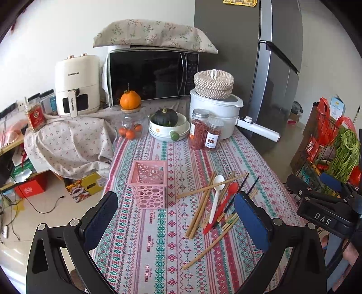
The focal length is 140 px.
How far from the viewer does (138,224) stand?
0.923 ft

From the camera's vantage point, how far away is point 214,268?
0.657 ft

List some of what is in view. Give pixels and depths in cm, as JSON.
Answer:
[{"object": "pink perforated basket", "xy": [150, 184], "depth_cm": 26.1}]

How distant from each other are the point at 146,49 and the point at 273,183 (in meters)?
0.722

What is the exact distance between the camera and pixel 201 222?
297 mm

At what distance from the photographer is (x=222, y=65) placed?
0.686 meters

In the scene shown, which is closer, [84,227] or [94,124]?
[84,227]

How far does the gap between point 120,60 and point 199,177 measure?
538 mm

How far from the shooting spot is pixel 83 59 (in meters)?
0.387

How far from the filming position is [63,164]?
19.75 inches

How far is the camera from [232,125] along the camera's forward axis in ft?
1.816

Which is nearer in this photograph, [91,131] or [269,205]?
[269,205]

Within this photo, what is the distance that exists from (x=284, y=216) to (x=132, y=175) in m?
0.425

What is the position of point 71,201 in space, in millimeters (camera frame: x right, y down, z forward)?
(-598, 281, 588)

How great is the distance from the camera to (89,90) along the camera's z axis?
1.592ft

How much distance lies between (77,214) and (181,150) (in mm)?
633

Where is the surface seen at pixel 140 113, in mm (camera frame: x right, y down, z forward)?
(-148, -160, 538)

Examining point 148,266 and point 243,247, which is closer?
point 148,266
